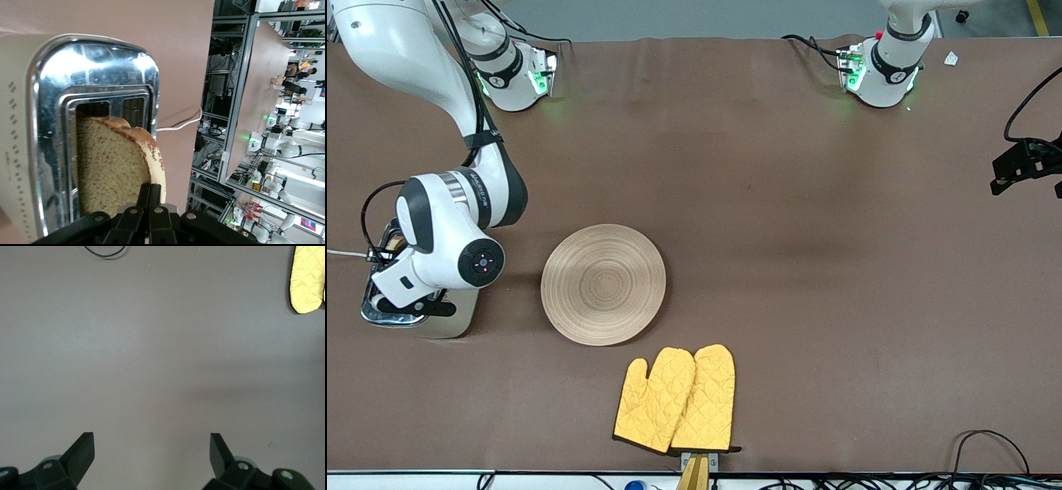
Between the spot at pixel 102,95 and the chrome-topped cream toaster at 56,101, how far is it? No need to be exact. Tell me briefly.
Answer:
Roughly 4 centimetres in a straight line.
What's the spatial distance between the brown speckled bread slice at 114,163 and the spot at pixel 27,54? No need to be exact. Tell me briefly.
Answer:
It comes to 11 centimetres.
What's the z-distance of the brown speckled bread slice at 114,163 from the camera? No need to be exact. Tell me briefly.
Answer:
Roughly 17 centimetres.
